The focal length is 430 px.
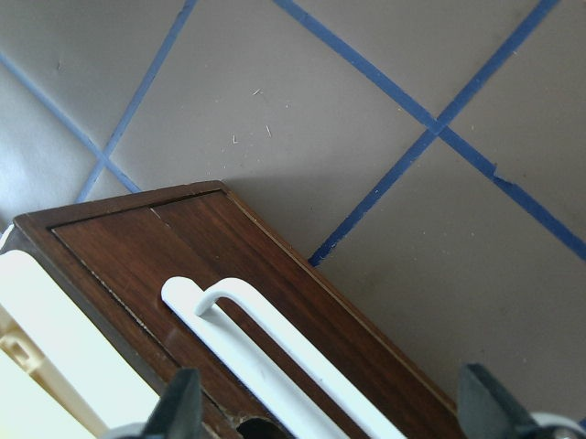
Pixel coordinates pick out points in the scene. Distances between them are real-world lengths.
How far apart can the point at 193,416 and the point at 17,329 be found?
0.346ft

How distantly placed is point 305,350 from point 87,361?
0.337 ft

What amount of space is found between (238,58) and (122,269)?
0.741 ft

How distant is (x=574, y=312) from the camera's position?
318 millimetres

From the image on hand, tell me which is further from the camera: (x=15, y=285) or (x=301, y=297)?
(x=301, y=297)

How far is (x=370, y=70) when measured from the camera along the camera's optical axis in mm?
337

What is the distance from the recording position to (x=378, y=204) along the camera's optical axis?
35.5 centimetres

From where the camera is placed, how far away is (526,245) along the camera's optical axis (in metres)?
0.321

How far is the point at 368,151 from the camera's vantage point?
1.148ft

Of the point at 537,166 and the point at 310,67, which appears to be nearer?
the point at 537,166

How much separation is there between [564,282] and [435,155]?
13.5 cm

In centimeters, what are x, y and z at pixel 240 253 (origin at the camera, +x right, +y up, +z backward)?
(-4.1, -2.5, -32.5)

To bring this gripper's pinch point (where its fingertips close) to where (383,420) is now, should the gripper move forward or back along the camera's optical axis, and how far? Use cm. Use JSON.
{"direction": "forward", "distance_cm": 5.6}

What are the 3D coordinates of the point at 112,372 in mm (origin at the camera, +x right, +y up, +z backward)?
(-82, -68, -191)

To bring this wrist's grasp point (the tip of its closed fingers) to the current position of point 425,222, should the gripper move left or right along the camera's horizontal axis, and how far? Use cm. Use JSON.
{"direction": "right", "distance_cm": 9.4}

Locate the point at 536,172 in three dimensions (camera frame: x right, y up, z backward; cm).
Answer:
(17.6, 3.6, -31.0)

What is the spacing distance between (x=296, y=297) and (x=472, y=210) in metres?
0.152

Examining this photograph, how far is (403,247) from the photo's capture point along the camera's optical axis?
354 millimetres

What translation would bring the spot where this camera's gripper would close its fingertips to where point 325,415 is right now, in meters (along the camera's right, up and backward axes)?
(0.006, -0.053, -0.082)

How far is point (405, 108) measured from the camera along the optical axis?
33.3 centimetres

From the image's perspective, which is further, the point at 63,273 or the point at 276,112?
the point at 276,112

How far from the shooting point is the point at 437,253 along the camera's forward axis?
0.346 meters

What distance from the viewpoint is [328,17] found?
1.119 feet

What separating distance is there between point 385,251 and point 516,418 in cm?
25.2

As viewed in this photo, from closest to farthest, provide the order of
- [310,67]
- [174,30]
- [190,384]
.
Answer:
[190,384], [310,67], [174,30]

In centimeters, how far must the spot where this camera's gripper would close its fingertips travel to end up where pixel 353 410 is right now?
6.7

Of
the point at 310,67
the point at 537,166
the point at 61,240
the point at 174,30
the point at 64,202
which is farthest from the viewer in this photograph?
the point at 64,202
